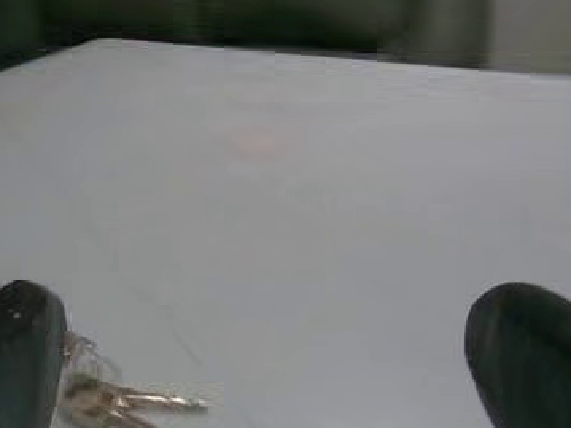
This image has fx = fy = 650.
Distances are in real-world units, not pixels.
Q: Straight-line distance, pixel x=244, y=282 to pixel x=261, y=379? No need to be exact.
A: 0.07 meters
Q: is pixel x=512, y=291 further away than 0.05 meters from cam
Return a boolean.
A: True
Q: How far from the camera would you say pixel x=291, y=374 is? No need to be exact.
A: 0.24 meters
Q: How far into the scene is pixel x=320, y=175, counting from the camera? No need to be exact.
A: 0.44 meters
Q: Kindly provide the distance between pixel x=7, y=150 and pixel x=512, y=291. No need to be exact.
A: 0.45 meters
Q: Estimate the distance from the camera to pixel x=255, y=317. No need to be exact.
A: 0.27 meters
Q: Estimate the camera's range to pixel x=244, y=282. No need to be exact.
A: 0.30 meters
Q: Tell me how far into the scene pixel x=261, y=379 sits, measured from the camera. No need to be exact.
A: 0.23 meters
